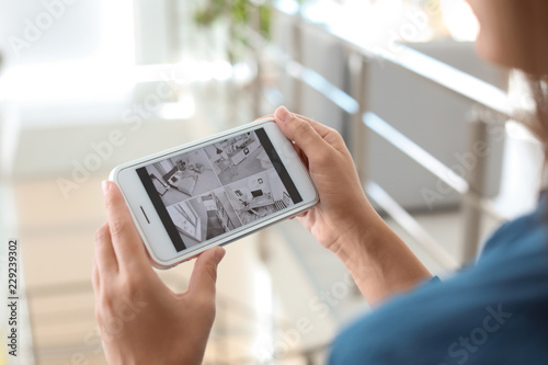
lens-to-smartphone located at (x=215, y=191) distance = 27 in.
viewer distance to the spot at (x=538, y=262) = 17 in.
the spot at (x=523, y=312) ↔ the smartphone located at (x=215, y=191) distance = 12 in.
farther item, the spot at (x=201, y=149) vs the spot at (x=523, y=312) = The spot at (x=201, y=149).
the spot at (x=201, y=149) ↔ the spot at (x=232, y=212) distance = 2 in.
